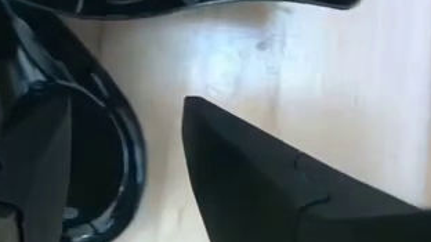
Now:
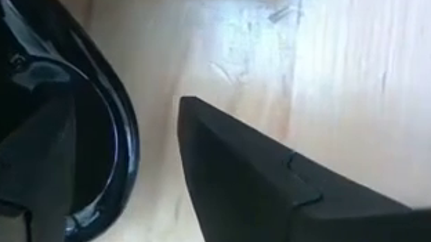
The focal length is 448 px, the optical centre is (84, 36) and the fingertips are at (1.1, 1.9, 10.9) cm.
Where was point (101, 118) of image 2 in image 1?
[113, 138]
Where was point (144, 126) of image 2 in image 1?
[150, 142]
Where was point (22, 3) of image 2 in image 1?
[45, 42]
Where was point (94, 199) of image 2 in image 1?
[108, 207]
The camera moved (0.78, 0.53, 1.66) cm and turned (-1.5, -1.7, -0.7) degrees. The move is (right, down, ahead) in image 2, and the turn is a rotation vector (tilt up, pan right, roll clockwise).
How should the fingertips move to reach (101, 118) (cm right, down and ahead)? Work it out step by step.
Match in image 1: (113, 138)
Lens distortion: small
With the camera's turn undone = (113, 138) rotated by (1.5, 1.7, 0.7) degrees = (125, 126)
Disparity in x = 125 - 101 = 24 px
Pixels from centre = 125 - 84 = 41 px
Depth = (focal length * move right - pixels from centre * move ahead) / disparity = (448 * 0.78 - 41 * 1.66) / 24 = (349.44 - 68.06) / 24 = 281.38 / 24 = 11.7 cm
Right of the camera = (x - centre x) * depth / focal length = (101 - 84) * 11.7 / 448 = 0.4 cm
Down from the camera = (y - centre y) * depth / focal length = (118 - 36) * 11.7 / 448 = 2.1 cm
From the fingertips = (right, down, depth) - fingertips = (0.4, 2.1, 11.7) - (1.1, 1.9, 10.9) = (-0.7, 0.2, 0.8) cm
Is that point where the fingertips would close? maybe
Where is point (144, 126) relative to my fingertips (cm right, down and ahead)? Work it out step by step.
Match in image 1: (150, 142)
Lens distortion: small
With the camera's turn undone = (150, 142) rotated by (1.5, 1.7, 0.7) degrees = (162, 131)
Disparity in x = 162 - 144 = 18 px
Pixels from centre = 162 - 84 = 78 px
Depth = (focal length * move right - pixels from centre * move ahead) / disparity = (448 * 0.78 - 78 * 1.66) / 18 = (349.44 - 129.48) / 18 = 219.96 / 18 = 12.2 cm
Right of the camera = (x - centre x) * depth / focal length = (144 - 84) * 12.2 / 448 = 1.6 cm
Down from the camera = (y - centre y) * depth / focal length = (126 - 36) * 12.2 / 448 = 2.5 cm
From the fingertips = (right, down, depth) - fingertips = (1.6, 2.5, 12.2) - (1.1, 1.9, 10.9) = (0.5, 0.6, 1.3) cm
Is that point where the fingertips would close? maybe
